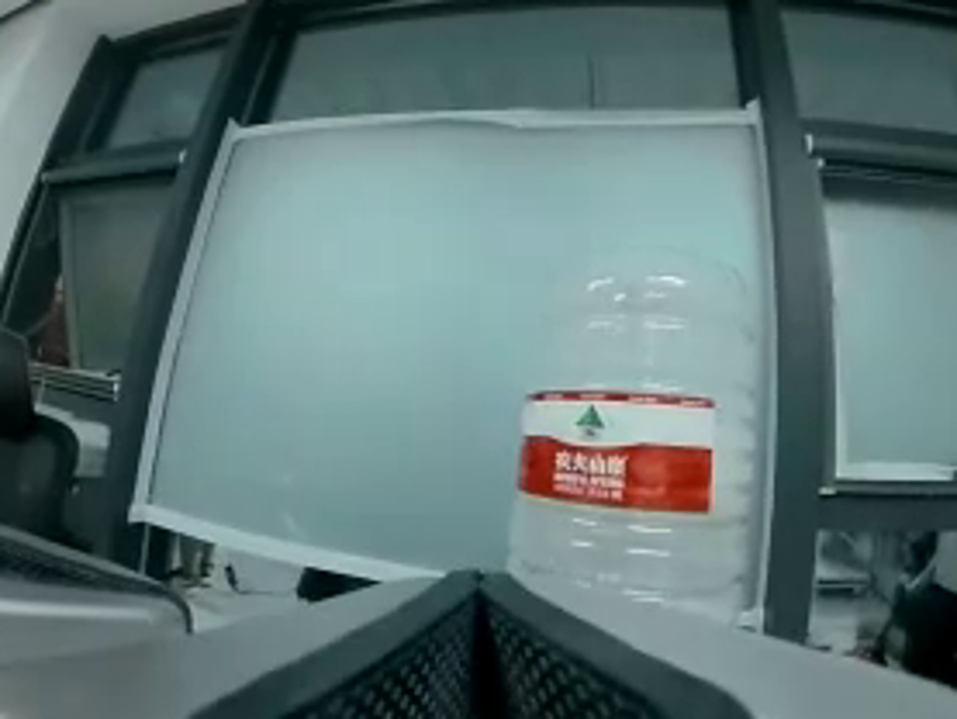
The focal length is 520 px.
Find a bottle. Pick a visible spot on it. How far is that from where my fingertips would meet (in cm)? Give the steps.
Where the fingertips would meet: pixel (448, 566), depth ≈ 10.7 cm
Bottle: pixel (637, 440), depth ≈ 42.0 cm
Forward = object depth − fingertip depth = 42.0 − 10.7 = 31.3 cm
Right of the fingertips ≈ 13.7 cm
Down from the fingertips ≈ 4.7 cm
Total distance = √(forward² + right² + down²) = √(31.3² + 13.7² + 4.7²) = 34.5 cm
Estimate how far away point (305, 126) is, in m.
1.518
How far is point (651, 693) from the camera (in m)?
0.058
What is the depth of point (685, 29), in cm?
140.2
